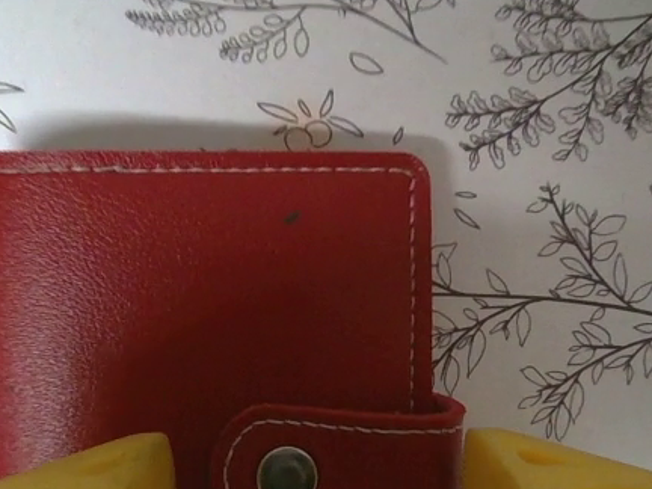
(1) which one is more distant the surface at [607, 184] or the surface at [503, 480]
A: the surface at [503, 480]
B: the surface at [607, 184]
Solution: B
(2) Can you tell how far the card holder seen at [202, 355] is from the camera?
A: 2.3 cm
B: 9.5 cm
C: 4.7 cm
Solution: B
(3) How far into the scene is the surface at [165, 387], counting from the camera?
A: 19.7 cm
B: 9.5 cm
Solution: B
(4) Work out how far the surface at [269, 70] is from the camera's viewpoint.
A: 48.6 cm
B: 17.8 cm
C: 10.8 cm
D: 29.4 cm
Solution: C
(5) Estimate depth: the surface at [168, 201].
A: 9.3 cm
B: 16.8 cm
Solution: A
(6) How much is the distance from the surface at [607, 184] to the card holder seen at [202, 355]?
A: 16.3 cm
B: 3.9 cm
C: 8.0 cm
D: 33.3 cm
Solution: C
(7) Tell me if the surface at [193, 281] is nearer to the camera than 20 cm.
A: No
B: Yes
Solution: B
